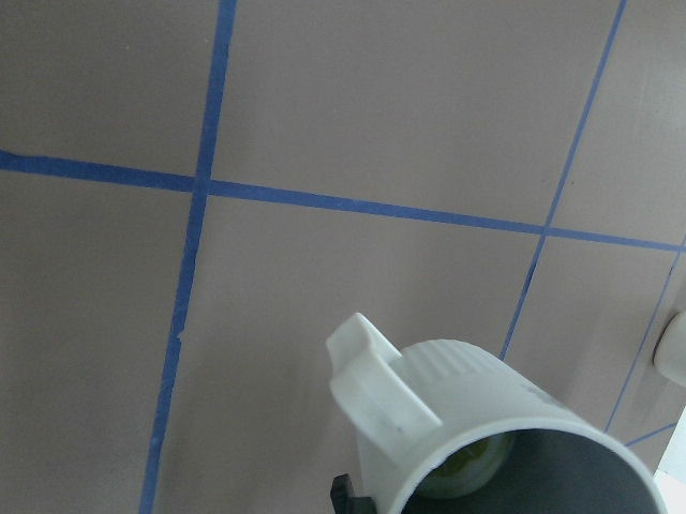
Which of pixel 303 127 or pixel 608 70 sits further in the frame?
pixel 608 70

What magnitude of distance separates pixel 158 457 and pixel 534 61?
0.45m

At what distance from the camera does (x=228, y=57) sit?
0.29m

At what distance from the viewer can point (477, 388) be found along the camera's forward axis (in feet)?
0.58

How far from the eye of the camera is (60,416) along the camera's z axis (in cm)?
30.5

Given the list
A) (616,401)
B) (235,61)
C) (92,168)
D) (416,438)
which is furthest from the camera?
(616,401)

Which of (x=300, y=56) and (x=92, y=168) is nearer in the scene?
(x=92, y=168)

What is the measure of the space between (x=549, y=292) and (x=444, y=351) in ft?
1.44

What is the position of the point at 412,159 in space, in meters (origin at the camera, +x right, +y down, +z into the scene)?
(0.055, -0.081, 0.401)

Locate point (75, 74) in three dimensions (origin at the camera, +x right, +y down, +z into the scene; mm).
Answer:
(-136, -94, 252)

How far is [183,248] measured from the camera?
31.6 centimetres

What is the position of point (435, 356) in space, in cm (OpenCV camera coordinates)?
(3.8, 3.9, 20.5)

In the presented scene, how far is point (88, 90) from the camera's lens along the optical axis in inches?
10.15

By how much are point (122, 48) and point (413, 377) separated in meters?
0.22

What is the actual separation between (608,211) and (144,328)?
21.71 inches

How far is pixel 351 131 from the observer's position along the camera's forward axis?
359mm

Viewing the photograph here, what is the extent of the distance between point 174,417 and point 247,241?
5.35 inches

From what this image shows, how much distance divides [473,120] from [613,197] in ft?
0.95

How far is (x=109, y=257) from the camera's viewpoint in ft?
0.96

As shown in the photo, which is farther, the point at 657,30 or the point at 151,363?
the point at 657,30

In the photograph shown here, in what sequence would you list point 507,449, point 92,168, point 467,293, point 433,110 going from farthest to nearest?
point 467,293 → point 433,110 → point 92,168 → point 507,449

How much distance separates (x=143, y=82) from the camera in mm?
271

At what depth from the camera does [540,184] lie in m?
0.51
